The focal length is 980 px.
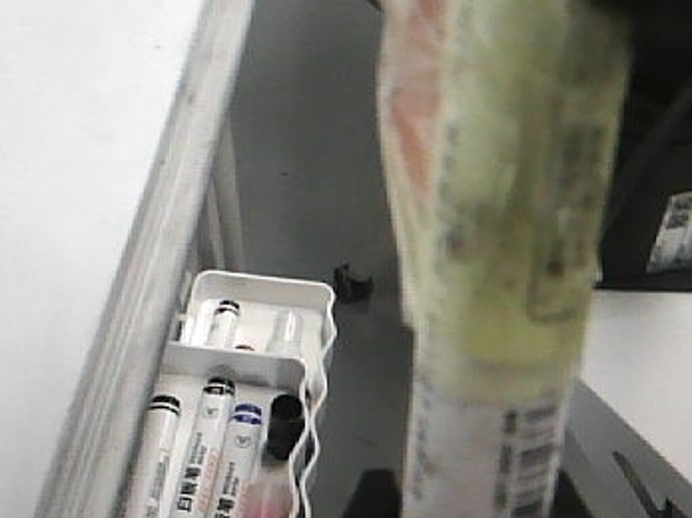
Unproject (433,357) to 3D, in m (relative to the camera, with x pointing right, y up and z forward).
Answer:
(0.007, -0.008, 0.082)

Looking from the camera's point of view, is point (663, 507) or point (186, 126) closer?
point (186, 126)

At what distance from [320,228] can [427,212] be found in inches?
53.80

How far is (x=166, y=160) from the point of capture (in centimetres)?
33.4

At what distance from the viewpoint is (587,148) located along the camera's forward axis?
2.88 inches

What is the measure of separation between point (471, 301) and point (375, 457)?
1214mm

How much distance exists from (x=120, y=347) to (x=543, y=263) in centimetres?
22.3

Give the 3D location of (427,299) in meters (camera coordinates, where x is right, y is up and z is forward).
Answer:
(0.007, -0.003, 0.081)

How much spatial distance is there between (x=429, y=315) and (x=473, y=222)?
0.41 inches

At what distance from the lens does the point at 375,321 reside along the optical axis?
4.550 ft

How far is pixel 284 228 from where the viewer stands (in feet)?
4.722

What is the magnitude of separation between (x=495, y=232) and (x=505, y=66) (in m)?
0.013

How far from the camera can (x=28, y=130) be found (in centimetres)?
30.3

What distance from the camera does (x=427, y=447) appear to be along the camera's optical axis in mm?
85

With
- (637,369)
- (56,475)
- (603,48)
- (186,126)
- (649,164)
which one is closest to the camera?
(603,48)

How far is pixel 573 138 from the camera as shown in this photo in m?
0.072

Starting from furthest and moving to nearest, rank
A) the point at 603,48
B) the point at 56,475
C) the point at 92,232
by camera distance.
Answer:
1. the point at 92,232
2. the point at 56,475
3. the point at 603,48

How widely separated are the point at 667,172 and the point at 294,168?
1.147 meters

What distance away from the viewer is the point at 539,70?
0.069m

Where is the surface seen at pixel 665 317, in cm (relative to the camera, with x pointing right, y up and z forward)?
(14.6, -2.7, 43.6)

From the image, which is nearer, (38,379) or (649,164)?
(38,379)

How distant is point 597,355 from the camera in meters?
0.424
